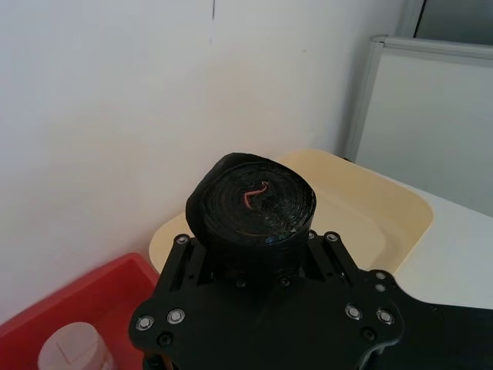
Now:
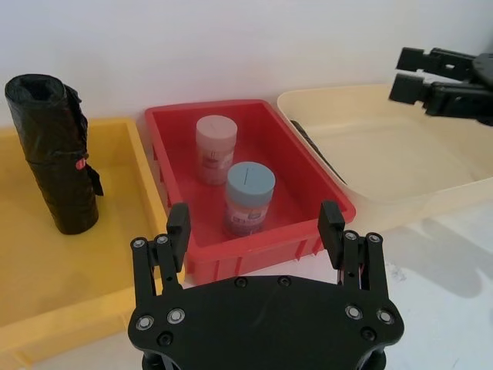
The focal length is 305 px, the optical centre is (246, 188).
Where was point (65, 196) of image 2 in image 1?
out of view
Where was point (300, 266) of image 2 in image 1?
out of view
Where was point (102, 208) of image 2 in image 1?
out of view
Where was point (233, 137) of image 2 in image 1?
[96, 353]
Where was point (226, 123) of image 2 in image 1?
[81, 335]
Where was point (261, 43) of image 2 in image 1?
[100, 202]
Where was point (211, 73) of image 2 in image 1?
[47, 262]
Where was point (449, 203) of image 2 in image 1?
hidden
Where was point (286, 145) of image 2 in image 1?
hidden
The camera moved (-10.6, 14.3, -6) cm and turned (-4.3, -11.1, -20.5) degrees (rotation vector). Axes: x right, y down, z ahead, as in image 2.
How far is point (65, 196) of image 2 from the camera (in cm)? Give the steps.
Same point in image 1: out of view, so can't triangulate
Depth: about 29.0 cm
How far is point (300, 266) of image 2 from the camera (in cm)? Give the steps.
Same point in image 1: out of view, so can't triangulate
Depth: about 34.4 cm
